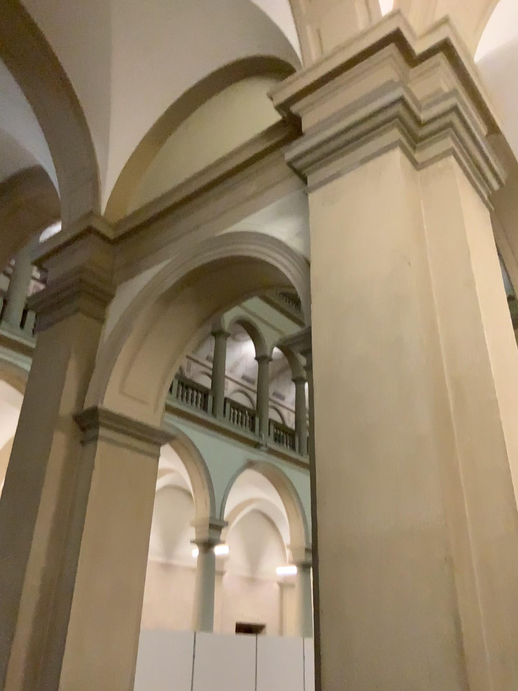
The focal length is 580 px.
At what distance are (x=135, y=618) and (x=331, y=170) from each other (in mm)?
3036

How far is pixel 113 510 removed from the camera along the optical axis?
3.89 metres

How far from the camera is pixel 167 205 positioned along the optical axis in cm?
435

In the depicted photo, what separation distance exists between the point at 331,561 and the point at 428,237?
5.13 feet

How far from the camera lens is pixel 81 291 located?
4.51m

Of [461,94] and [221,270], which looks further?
[221,270]

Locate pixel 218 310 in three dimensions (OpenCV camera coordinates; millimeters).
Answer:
(-316, -252, 4395)

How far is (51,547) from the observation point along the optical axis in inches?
144

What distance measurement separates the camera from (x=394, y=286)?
2.55 metres

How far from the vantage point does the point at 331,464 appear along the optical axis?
94.6 inches

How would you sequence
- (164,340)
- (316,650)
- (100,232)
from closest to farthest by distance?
(316,650) < (164,340) < (100,232)

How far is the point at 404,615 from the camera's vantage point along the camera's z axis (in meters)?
1.98

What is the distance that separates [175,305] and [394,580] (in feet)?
9.06

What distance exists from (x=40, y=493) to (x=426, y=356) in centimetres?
275

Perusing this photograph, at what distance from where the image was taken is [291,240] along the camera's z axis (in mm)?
3453

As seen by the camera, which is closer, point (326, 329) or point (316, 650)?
point (316, 650)

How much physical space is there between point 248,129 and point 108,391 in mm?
2161

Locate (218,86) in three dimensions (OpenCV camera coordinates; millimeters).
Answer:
(-339, -2098, 4723)

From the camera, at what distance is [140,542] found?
3.97m

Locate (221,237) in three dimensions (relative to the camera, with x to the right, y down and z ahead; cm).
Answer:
(-26, -70, 383)

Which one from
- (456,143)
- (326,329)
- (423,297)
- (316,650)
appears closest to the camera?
(316,650)

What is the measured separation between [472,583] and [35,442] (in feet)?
10.1

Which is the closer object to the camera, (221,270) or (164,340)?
(221,270)
